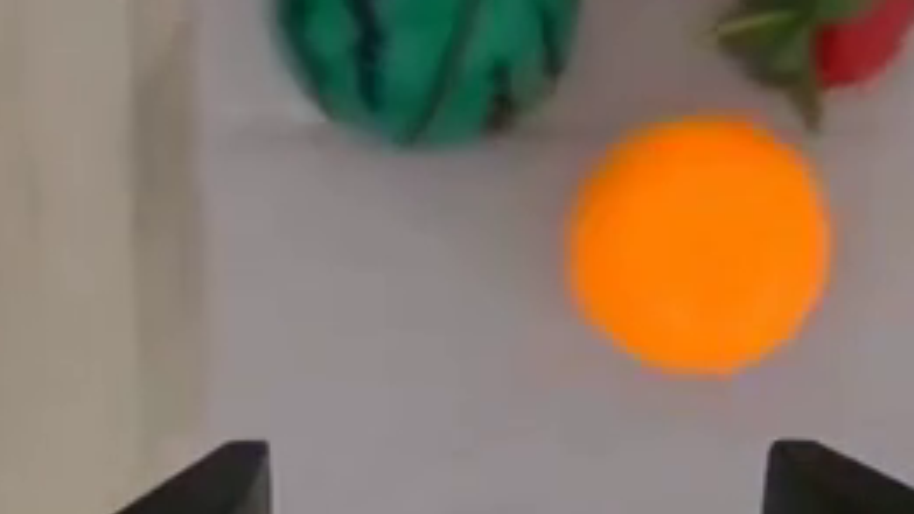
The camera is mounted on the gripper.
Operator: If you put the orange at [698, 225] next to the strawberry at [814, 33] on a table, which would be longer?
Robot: The orange.
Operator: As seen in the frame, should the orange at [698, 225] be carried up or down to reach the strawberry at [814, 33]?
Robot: Up.
